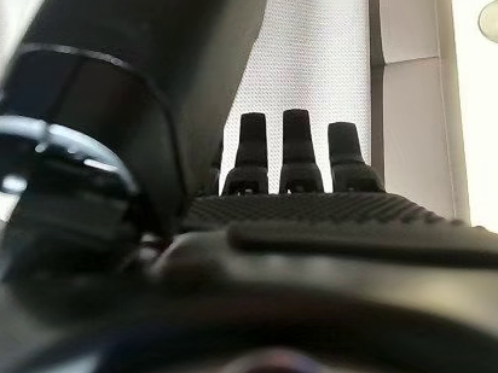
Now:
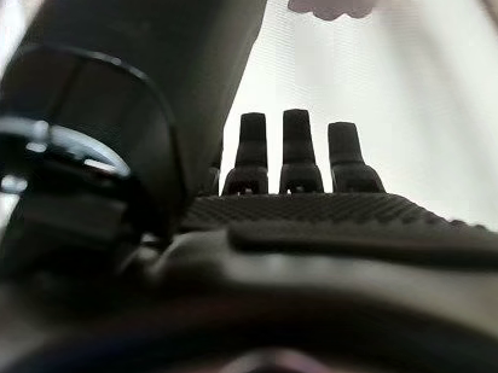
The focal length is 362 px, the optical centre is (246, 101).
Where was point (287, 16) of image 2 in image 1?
out of view
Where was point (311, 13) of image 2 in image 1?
out of view
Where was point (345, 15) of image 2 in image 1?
out of view
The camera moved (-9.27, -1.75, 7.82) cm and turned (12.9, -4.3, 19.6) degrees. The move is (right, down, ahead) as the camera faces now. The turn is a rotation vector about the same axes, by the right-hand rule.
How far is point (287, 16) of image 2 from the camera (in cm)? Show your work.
In image 1: out of view, so can't triangulate
Depth by eye ~ 32.5 cm
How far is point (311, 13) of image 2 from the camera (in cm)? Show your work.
In image 1: out of view, so can't triangulate
Depth by eye ~ 32.4 cm
